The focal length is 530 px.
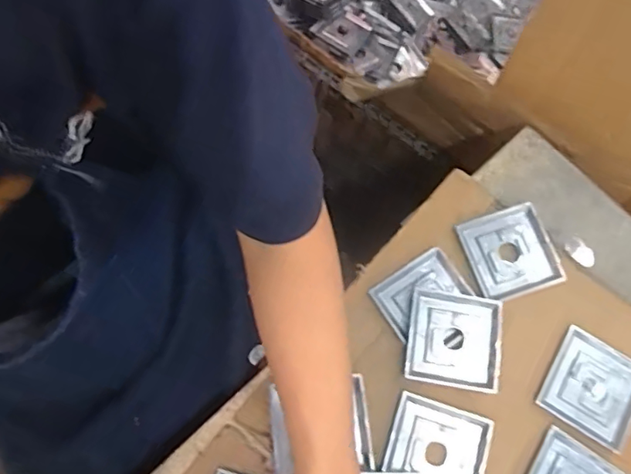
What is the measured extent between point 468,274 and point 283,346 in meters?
0.258

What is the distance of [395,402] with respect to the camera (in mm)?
513

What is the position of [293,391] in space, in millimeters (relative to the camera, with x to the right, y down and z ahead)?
(-16, 109, 380)

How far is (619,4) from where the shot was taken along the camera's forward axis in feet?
1.861

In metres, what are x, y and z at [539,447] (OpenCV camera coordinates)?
(0.214, 0.201, 0.510)

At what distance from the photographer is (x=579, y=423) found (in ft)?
1.699

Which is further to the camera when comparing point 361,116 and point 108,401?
point 361,116

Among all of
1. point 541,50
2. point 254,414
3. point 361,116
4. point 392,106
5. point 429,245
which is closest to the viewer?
point 254,414

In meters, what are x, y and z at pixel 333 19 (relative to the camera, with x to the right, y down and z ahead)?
(0.033, -0.404, 0.988)

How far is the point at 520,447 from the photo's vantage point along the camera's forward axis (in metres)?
0.509

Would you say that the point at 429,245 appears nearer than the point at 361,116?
Yes

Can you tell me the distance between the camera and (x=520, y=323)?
21.27 inches

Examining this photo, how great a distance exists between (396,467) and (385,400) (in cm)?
6.0

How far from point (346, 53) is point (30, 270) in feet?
2.188

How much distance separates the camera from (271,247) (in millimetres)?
381

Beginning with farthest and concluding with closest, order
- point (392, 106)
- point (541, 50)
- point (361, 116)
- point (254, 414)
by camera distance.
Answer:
1. point (361, 116)
2. point (392, 106)
3. point (541, 50)
4. point (254, 414)

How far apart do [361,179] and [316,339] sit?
23.16 inches

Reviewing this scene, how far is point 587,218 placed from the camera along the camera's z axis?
0.588m

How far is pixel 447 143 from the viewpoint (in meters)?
0.824

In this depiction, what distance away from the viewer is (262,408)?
50.7cm

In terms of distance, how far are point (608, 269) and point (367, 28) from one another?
0.634 metres

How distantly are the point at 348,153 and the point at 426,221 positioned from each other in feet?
1.302

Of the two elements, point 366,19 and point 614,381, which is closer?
point 614,381
